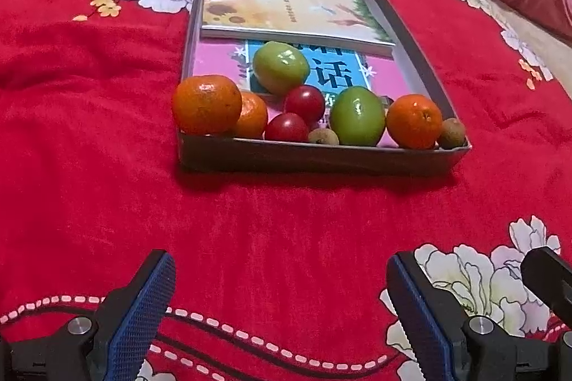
Is the 70 mm finger gap wide enough to fit the orange at pixel x=206, y=106?
=> yes
The red fruit at pixel x=286, y=128 doesn't move. Which way, right or left, does the tray at pixel x=404, y=73 need to travel in the image to reach it?
=> left
Camera directions only: what left/right, up/down and forward/back move takes the tray at pixel x=404, y=73 to the orange at pixel x=206, y=106? [millimetres] No need to be exact. Positive means right and down and forward.
=> [-170, +64, -157]
If the robot picked up the tray at pixel x=404, y=73 and carried it to the red fruit at pixel x=286, y=128, would that object end up farther from the camera or closer to it than where it started?
=> closer
